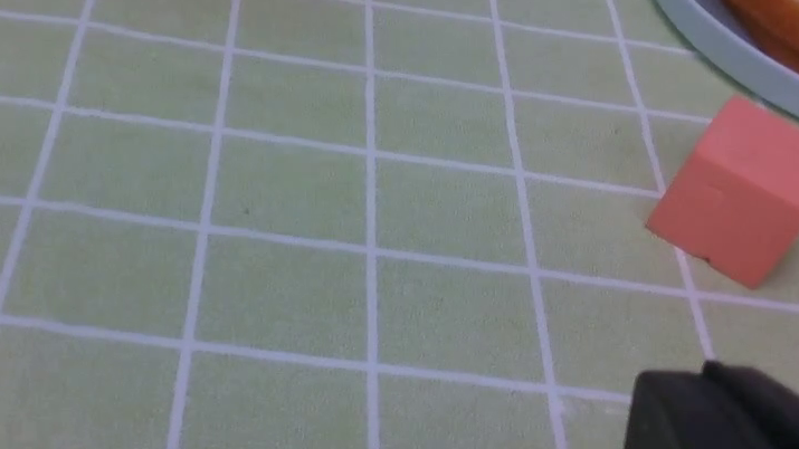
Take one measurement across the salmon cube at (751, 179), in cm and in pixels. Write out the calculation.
Actual span ≈ 4.7 cm
Edge pixels: (705, 259), (787, 120)
Span in the image = √((787 - 705)² + (259 - 120)²) = 161 px
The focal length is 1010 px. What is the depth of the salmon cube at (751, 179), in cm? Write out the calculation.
Depth = focal length × actual span / span in the image = 1010 × 4.7 / 161 = 29.5 cm
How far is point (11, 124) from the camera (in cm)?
29.2
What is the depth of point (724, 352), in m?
0.282
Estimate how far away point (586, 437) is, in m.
0.255
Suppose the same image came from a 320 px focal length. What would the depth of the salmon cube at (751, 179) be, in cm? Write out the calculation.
Depth = focal length × actual span / span in the image = 320 × 4.7 / 161 = 9.3 cm
